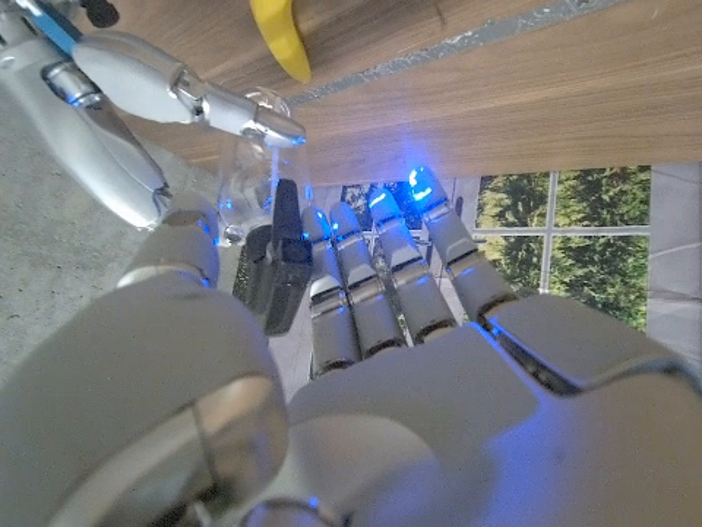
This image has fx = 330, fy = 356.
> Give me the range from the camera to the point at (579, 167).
0.455m
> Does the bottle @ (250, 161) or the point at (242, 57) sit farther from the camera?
The point at (242, 57)
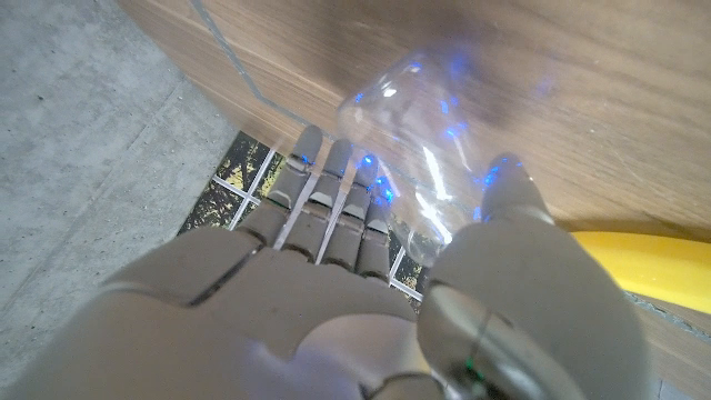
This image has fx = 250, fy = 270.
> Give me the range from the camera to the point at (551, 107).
0.127m
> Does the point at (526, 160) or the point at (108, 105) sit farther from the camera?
The point at (108, 105)
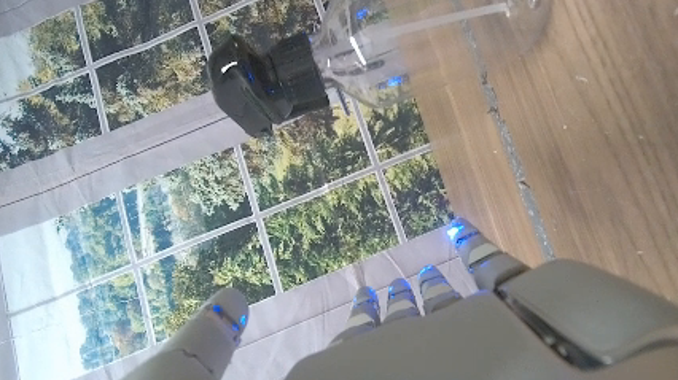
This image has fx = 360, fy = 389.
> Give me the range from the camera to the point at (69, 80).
0.688m
